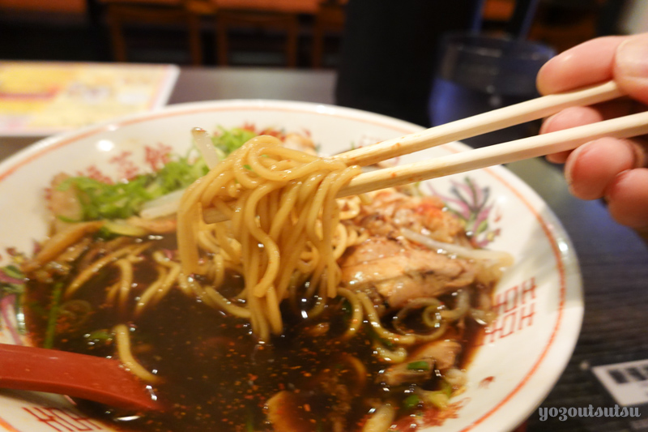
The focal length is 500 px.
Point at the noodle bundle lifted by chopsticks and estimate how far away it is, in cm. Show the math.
Location: (268, 229)
Opposite edges: (229, 310), (304, 153)
Apparent size = sqrt((304 - 229)^2 + (310 - 153)^2) = 174 px
Physical size: about 6.4 cm
Distance = focal length * physical size / apparent size = 500 * 6.4 / 174 = 18.4 cm
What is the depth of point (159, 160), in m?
0.26
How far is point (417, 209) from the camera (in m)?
0.24
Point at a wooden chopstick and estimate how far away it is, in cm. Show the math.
Location: (484, 152)
Opposite edges: (202, 214), (646, 113)
Apparent size = sqrt((646 - 202)^2 + (214 - 113)^2) = 455 px
Physical size: about 15.5 cm
Distance = focal length * physical size / apparent size = 500 * 15.5 / 455 = 17.0 cm
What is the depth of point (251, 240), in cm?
18.2
